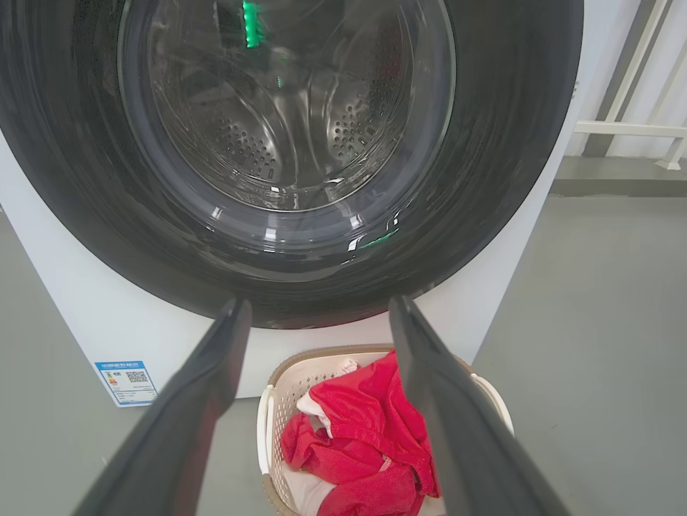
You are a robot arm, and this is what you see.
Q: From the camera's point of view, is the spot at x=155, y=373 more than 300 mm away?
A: Yes.
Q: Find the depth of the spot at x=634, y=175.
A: I'd say 1485 mm.
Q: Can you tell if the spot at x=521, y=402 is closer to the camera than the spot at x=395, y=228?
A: No.
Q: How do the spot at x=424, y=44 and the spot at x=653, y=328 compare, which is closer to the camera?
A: Looks like the spot at x=424, y=44.
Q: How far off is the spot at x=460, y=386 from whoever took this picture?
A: Approximately 68 mm.
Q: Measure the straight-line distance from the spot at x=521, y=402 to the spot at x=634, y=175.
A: roughly 1342 mm
